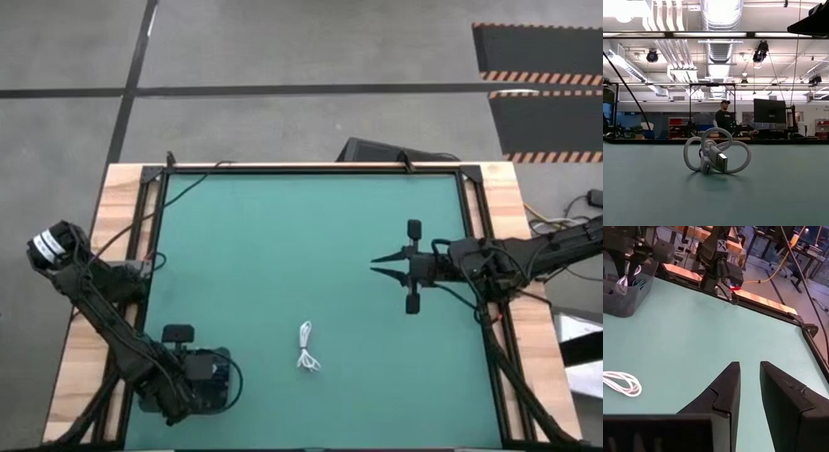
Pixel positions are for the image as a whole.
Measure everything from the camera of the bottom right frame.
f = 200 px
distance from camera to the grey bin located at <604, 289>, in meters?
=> It's 0.41 m away.
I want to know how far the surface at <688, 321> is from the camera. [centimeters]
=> Somewhere near 52 cm.
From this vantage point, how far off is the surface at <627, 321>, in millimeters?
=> Estimated at 449 mm.
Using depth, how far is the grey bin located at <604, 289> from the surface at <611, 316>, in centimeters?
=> It comes to 6 cm.
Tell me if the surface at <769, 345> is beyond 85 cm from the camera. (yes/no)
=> No.
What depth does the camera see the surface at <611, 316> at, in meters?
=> 0.45 m or so.
